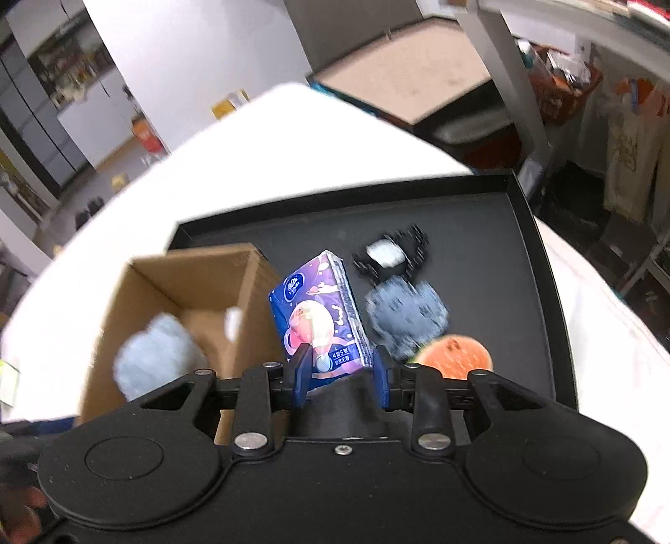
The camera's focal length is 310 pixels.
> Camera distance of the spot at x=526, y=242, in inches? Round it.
Its depth is about 10 in.
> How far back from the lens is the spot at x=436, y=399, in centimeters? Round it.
Depth: 7 cm.
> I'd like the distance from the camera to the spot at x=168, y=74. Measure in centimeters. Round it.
Its depth is about 105 cm.
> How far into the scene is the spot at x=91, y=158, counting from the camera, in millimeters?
1872 mm.
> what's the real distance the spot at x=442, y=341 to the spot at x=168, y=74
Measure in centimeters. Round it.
Best guess: 156 cm.
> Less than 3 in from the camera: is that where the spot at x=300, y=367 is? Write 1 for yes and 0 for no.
0
